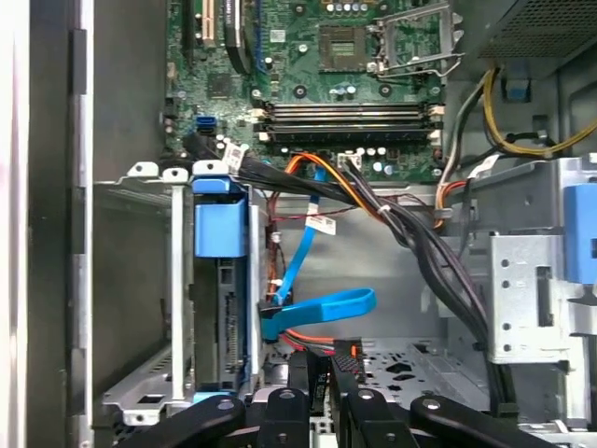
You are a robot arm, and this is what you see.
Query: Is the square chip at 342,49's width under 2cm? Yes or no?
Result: no
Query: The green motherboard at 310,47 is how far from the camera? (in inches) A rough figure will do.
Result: about 13in
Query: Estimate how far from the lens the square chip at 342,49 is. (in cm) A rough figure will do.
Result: about 32cm
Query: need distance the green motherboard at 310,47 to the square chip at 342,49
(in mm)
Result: about 29mm
